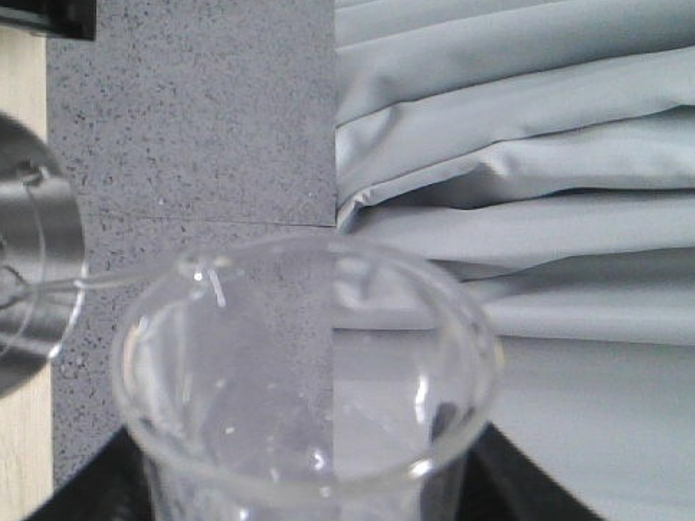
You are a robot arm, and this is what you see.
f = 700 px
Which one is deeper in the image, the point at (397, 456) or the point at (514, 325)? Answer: the point at (514, 325)
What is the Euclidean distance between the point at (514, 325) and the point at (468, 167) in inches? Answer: ~5 inches
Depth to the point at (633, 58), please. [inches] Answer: ~20 inches
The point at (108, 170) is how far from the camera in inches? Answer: ~14 inches
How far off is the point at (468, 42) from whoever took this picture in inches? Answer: ~21 inches
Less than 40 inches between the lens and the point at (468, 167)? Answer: yes
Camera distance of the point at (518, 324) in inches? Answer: ~21 inches
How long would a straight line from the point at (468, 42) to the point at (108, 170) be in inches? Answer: ~12 inches
